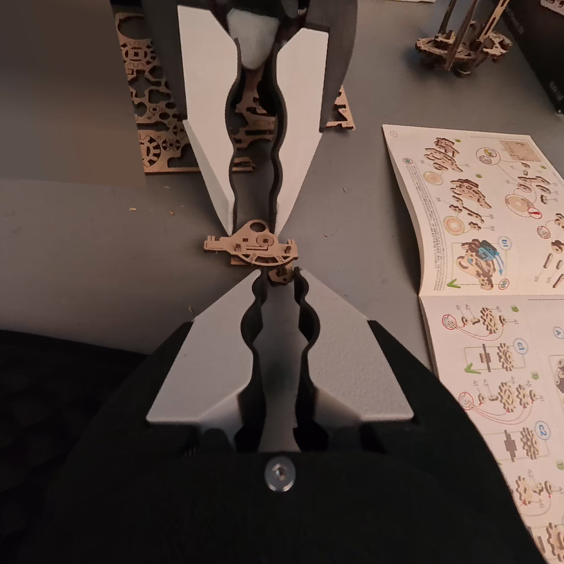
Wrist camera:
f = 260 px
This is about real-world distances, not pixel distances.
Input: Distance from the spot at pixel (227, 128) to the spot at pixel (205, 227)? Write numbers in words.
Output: Sixty millimetres.
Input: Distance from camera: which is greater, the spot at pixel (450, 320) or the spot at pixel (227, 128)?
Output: The spot at pixel (450, 320).
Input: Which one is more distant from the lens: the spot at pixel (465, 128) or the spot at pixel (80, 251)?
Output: The spot at pixel (465, 128).
